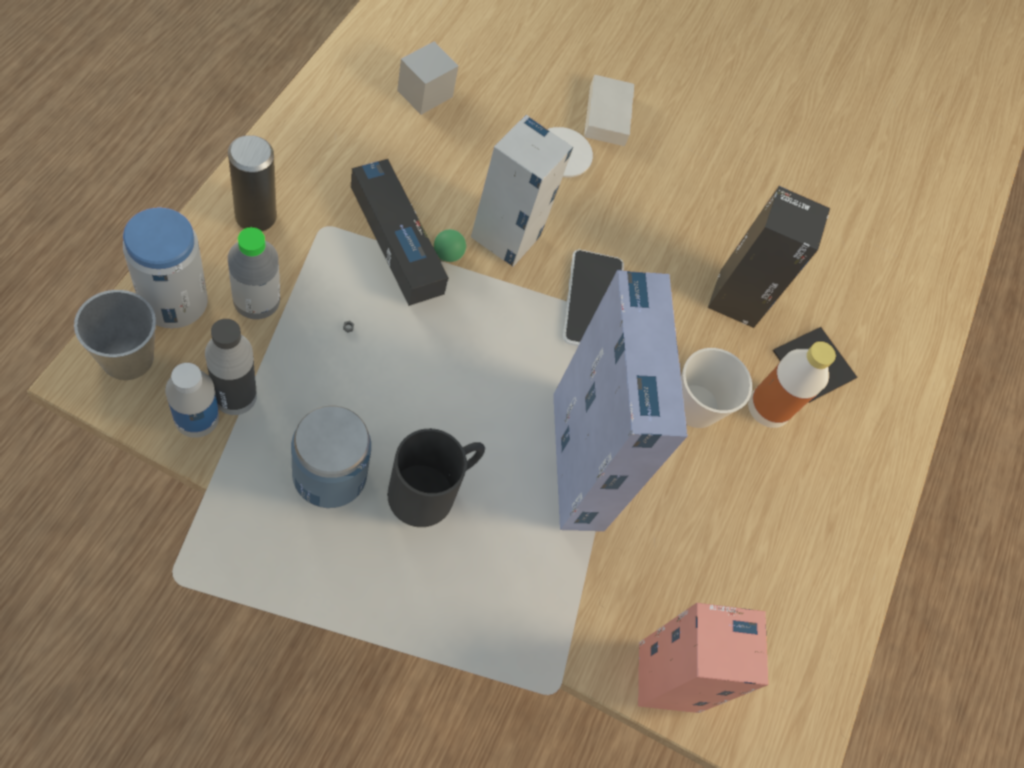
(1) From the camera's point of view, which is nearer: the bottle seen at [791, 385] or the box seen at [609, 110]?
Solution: bottle
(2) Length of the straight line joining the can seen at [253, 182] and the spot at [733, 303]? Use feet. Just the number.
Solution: 2.1
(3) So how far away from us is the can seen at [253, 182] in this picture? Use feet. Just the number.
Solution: 3.9
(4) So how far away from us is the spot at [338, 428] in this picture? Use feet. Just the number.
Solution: 3.5
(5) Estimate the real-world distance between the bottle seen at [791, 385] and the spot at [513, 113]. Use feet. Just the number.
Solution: 1.9
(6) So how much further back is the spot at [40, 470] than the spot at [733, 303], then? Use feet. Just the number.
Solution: 1.8
